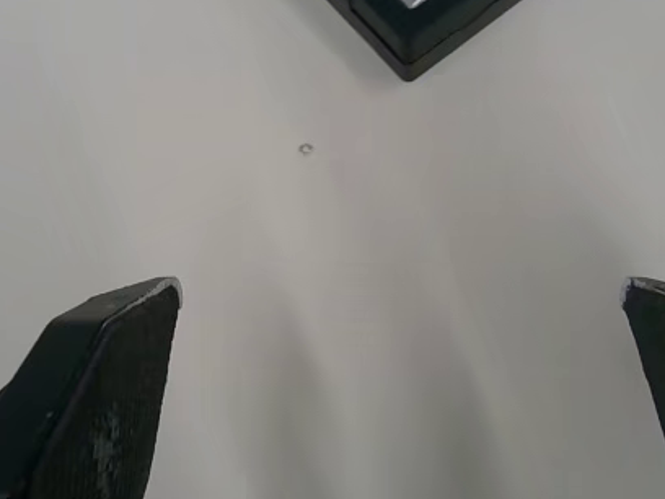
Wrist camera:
Give the depth of the spot at pixel (315, 87) relative to the camera. Reply in plain English.
The spot at pixel (315, 87) has a depth from the camera of 176 millimeters.
Estimate depth: the spot at pixel (72, 496). Reply in plain English.
The camera sees the spot at pixel (72, 496) at a depth of 63 millimeters.
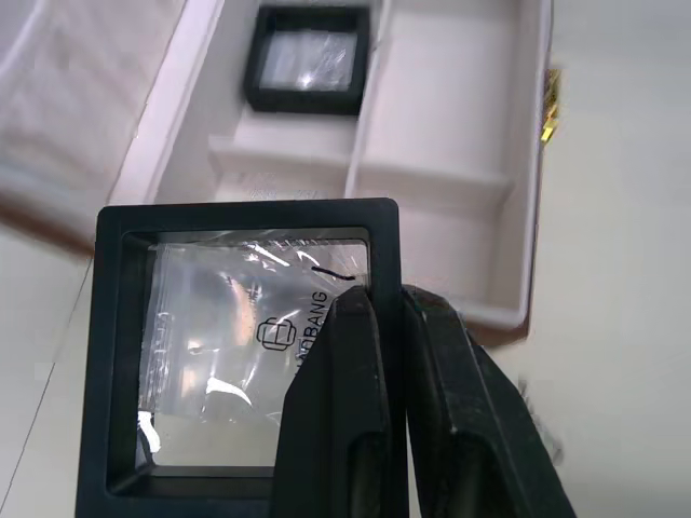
Give the depth of the display case at (232, 357) relative to the camera. Reply in plain English.
The display case at (232, 357) has a depth from the camera of 100 millimeters.
Estimate depth: the spot at pixel (40, 158). Reply in plain English.
The camera sees the spot at pixel (40, 158) at a depth of 163 millimeters.
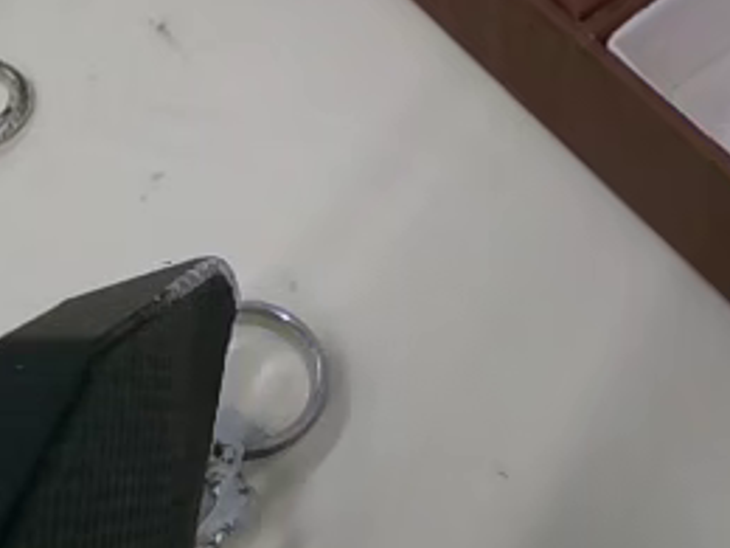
Give the depth of the spot at pixel (85, 504) relative to the camera. Reply in plain English.
The spot at pixel (85, 504) has a depth from the camera of 73 millimeters.
Estimate depth: the spot at pixel (99, 487). Reply in plain English.
The camera sees the spot at pixel (99, 487) at a depth of 75 millimeters.
